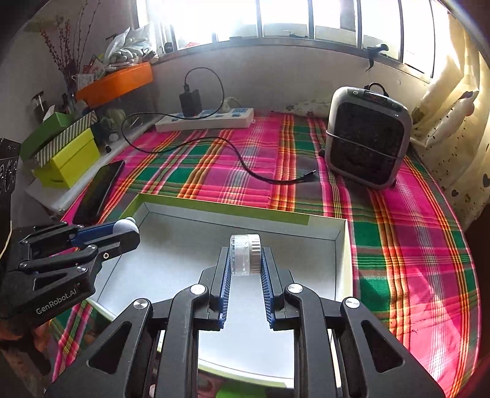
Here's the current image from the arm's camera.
need width of the white lid
[inches] Answer: 0.7
What's the distance to the white lid from the camera position? [inches] Answer: 4.1
